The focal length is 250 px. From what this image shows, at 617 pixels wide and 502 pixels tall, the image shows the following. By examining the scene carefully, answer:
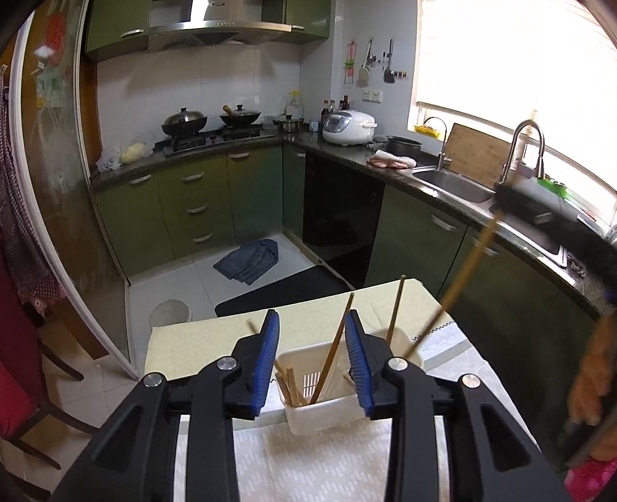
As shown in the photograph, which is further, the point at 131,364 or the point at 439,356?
the point at 131,364

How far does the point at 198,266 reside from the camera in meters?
1.648

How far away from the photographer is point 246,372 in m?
0.074

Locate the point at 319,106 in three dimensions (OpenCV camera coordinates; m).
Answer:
(0.087, -1.185, 1.778)

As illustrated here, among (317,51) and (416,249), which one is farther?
(317,51)

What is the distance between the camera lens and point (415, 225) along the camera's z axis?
92.1 cm

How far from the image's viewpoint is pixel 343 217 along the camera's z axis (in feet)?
4.269

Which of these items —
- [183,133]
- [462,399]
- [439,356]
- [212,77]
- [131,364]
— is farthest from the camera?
[212,77]

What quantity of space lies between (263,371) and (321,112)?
195.5 centimetres

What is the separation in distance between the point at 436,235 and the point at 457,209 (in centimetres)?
14.8

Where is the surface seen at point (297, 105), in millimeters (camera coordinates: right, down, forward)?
(-98, -1303, 1942)

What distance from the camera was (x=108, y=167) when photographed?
1106mm

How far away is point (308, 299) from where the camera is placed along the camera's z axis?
1448 mm

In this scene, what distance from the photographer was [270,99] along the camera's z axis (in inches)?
72.41

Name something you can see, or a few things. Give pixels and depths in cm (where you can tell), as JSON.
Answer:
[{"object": "grey cloth", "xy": [249, 263], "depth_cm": 170.8}, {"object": "black mat", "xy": [281, 291], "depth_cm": 150.1}, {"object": "white slotted utensil basket", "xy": [325, 416], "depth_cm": 21.1}, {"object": "cloth-covered table", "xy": [201, 347], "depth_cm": 38.2}, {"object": "red chair", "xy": [8, 375]}]

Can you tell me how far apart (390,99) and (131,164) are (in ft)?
5.575

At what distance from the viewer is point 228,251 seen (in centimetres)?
179.4

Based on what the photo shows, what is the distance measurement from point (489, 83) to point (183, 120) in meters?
1.791
